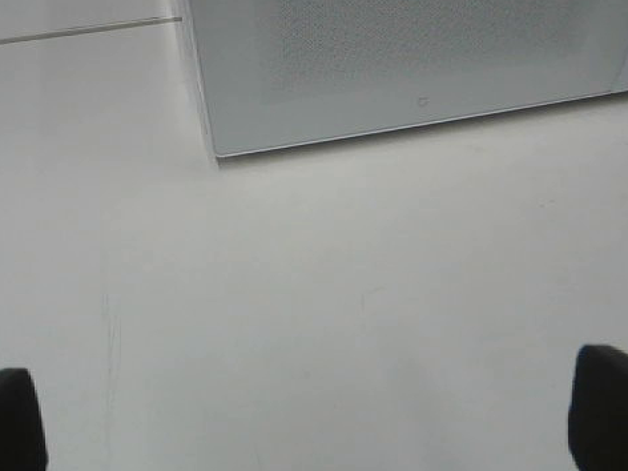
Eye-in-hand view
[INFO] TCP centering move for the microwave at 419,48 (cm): 9 to the right; 3 up
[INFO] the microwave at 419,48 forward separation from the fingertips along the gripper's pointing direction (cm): 41
